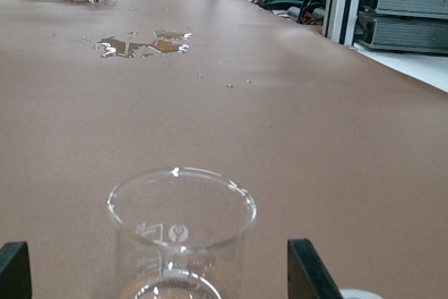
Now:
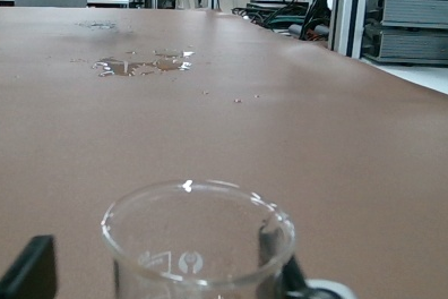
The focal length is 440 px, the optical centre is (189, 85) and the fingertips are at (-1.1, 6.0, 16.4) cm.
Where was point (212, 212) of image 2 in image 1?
[196, 194]
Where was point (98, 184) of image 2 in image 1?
[99, 162]
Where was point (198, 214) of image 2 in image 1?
[185, 196]
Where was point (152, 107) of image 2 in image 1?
[150, 89]
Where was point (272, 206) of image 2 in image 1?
[243, 192]
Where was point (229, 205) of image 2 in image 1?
[210, 190]
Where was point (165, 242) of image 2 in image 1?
[158, 217]
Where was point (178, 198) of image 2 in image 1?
[168, 182]
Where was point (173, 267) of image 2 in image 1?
[164, 236]
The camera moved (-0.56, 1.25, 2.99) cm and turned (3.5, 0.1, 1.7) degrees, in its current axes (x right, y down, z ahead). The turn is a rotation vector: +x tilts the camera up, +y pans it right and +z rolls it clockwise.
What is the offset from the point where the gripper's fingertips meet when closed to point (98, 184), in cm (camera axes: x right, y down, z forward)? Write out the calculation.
Same point in image 1: (99, 162)
Lens distortion: small
Without the rotation = (99, 162) rotated by (-3.5, -0.1, -1.7) degrees = (100, 193)
Shift in y = 193 - 184 = 9 px, too small to triangulate
Estimated depth ~ 26.7 cm
Right of the camera = (x - centre x) * depth / focal length = (98 - 189) * 26.7 / 440 = -5.5 cm
Down from the camera = (y - centre y) * depth / focal length = (184 - 85) * 26.7 / 440 = 6.0 cm
From the fingertips = (right, down, depth) - fingertips = (-5.5, 6.0, 26.7) - (-1.1, 6.0, 16.4) = (-4.4, 0.0, 10.3) cm
Between the fingers? no
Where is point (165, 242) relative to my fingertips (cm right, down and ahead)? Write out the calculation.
Same point in image 1: (158, 217)
Lens distortion: small
Without the rotation = (158, 217) rotated by (-3.5, -0.1, -1.7) degrees = (161, 248)
Shift in y = 248 - 242 = 6 px, too small to triangulate
Estimated depth ~ 16.8 cm
Right of the camera = (x - centre x) * depth / focal length = (165 - 189) * 16.8 / 440 = -0.9 cm
Down from the camera = (y - centre y) * depth / focal length = (242 - 85) * 16.8 / 440 = 6.0 cm
From the fingertips = (right, down, depth) - fingertips = (-0.9, 6.0, 16.8) - (-1.1, 6.0, 16.4) = (0.2, 0.0, 0.4) cm
Between the fingers? yes
